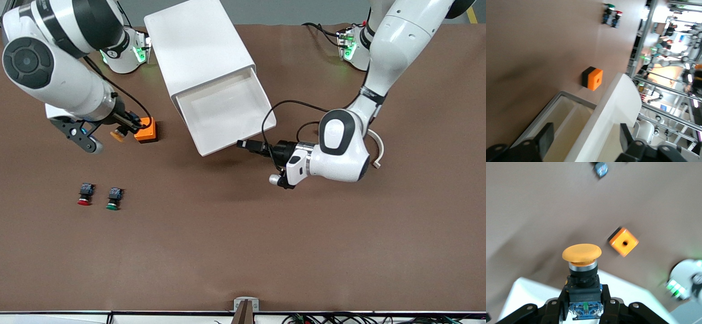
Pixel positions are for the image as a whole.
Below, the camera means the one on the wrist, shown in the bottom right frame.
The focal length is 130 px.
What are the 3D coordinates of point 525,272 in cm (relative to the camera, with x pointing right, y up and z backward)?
(-28.2, -11.8, -52.6)

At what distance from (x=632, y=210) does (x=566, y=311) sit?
465mm

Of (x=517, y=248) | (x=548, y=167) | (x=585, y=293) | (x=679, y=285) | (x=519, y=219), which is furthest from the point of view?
(x=679, y=285)

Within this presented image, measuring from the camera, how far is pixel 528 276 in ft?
1.750

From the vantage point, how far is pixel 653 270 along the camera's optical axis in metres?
0.621

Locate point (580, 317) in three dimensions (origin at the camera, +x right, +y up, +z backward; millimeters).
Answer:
(-16, -79, -139)

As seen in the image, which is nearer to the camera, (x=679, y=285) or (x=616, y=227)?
(x=616, y=227)

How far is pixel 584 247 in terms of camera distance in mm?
146

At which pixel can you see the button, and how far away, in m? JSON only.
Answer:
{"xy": [582, 263], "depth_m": 0.129}

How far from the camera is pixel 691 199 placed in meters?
0.533

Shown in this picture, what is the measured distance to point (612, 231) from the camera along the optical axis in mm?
526

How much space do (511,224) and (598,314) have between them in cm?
46.3

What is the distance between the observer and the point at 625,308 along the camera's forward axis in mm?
114

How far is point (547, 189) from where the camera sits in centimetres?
44.3

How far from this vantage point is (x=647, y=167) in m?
0.469

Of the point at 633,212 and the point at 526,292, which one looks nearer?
the point at 526,292

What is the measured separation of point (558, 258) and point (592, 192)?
28.4cm

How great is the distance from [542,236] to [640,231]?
392mm
